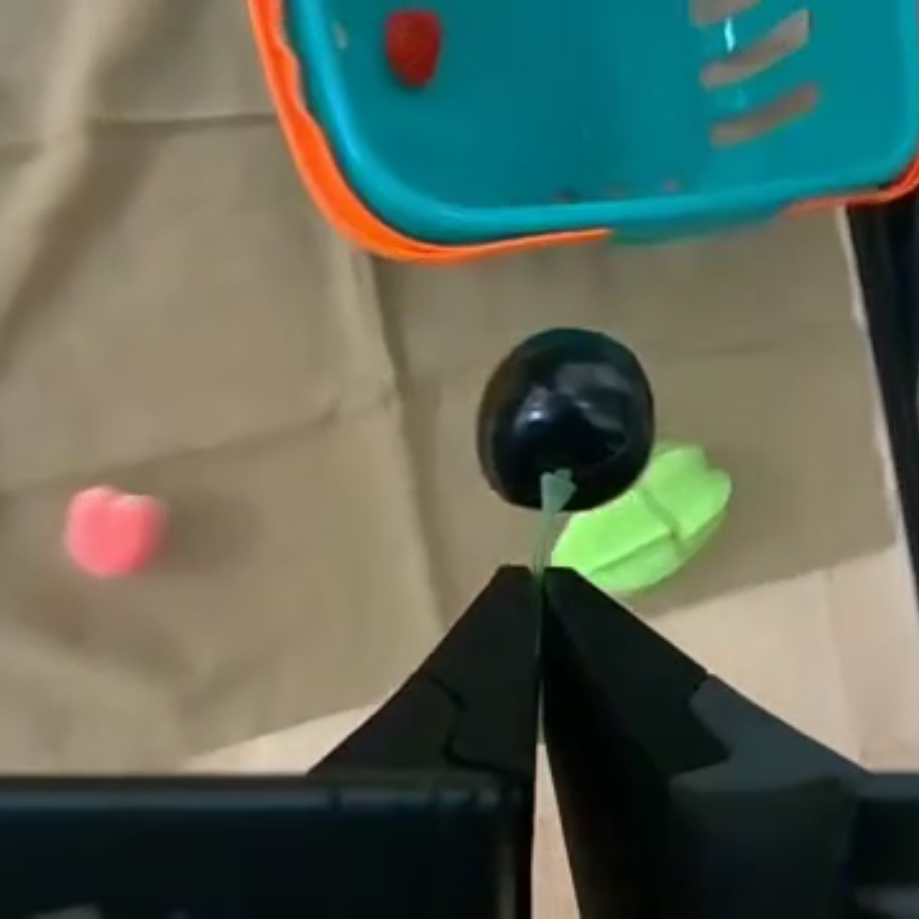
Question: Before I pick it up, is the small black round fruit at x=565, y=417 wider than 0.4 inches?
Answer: Yes

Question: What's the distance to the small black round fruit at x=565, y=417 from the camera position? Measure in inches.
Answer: Roughly 4.1 inches

